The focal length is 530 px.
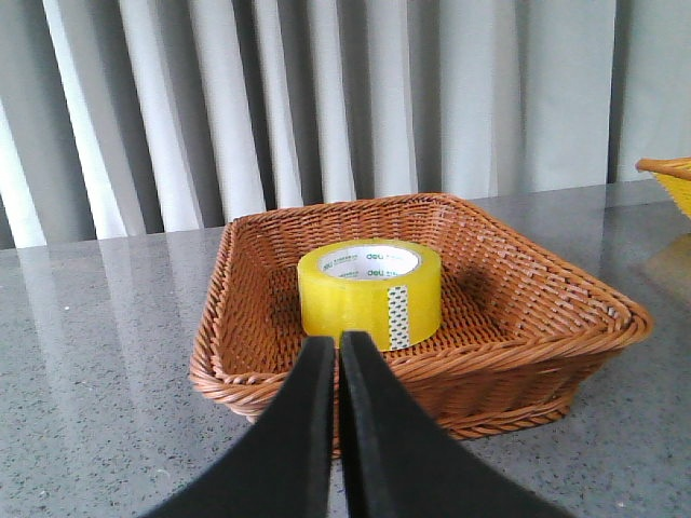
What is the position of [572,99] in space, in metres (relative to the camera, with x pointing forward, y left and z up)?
(0.766, -0.325, 0.194)

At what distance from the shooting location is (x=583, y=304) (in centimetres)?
32.4

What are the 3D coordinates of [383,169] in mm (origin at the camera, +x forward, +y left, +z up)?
(784, -56, 96)

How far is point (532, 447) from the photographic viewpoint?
0.29 meters

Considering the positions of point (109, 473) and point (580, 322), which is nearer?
point (109, 473)

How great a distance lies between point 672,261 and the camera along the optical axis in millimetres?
519

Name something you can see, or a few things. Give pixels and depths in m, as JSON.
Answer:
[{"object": "brown basket", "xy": [563, 312], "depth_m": 0.339}]

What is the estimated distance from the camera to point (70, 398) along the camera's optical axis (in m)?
0.37

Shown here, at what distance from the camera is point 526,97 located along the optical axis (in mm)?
777

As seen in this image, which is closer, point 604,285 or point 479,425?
point 479,425

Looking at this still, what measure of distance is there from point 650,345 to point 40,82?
2.468ft

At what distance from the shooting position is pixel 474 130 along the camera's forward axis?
0.76m

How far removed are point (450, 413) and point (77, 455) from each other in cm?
21.7

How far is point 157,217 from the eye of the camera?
2.623 ft

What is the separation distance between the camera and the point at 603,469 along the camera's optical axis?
26.8 cm

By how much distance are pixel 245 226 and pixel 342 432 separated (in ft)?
1.48

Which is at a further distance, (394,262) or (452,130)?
(452,130)

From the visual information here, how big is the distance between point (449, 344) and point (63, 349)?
31.6 centimetres
